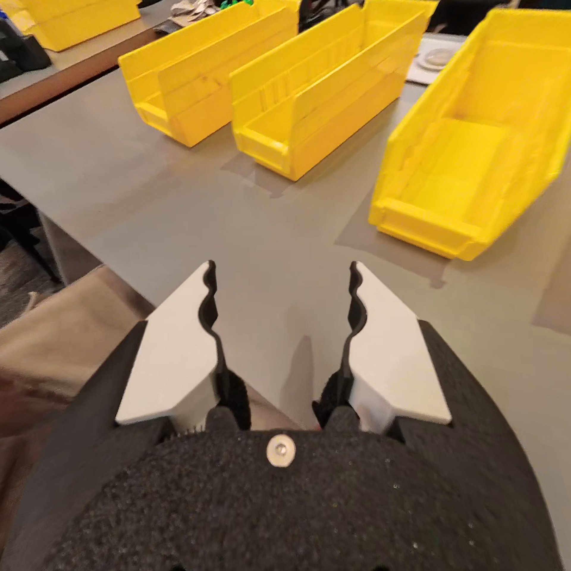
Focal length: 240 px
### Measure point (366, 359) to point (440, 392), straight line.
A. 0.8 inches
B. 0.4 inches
A. 0.8 inches

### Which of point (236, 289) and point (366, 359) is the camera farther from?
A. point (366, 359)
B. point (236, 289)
B. point (236, 289)

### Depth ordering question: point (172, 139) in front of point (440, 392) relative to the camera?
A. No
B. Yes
A. No

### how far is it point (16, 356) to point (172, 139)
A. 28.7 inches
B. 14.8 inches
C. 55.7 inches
B. 14.8 inches

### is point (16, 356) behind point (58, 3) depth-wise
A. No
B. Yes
A. No

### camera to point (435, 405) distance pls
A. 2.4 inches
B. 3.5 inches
A. 2.4 inches

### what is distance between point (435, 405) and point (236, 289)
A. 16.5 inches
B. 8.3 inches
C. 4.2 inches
B. 8.3 inches

